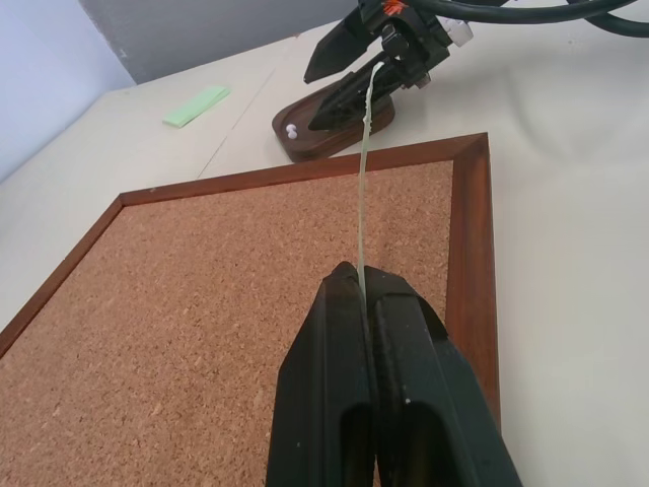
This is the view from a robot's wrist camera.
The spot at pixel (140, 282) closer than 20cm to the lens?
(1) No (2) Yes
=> 1
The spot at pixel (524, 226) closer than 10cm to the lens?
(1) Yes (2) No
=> 2
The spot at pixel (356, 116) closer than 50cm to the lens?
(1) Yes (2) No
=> 1
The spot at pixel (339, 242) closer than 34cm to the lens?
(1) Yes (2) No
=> 1
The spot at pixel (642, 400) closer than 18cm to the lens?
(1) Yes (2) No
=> 1
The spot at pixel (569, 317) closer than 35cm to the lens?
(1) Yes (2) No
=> 1
